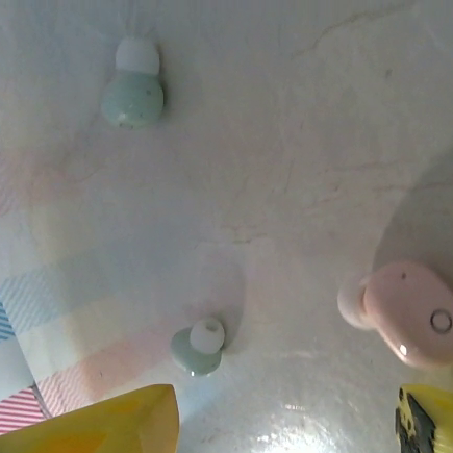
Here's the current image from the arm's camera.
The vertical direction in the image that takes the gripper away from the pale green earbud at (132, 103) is down.
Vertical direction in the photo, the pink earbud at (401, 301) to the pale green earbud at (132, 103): up.
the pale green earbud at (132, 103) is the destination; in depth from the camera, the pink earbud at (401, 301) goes farther
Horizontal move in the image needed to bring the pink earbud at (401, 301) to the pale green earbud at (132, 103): left.
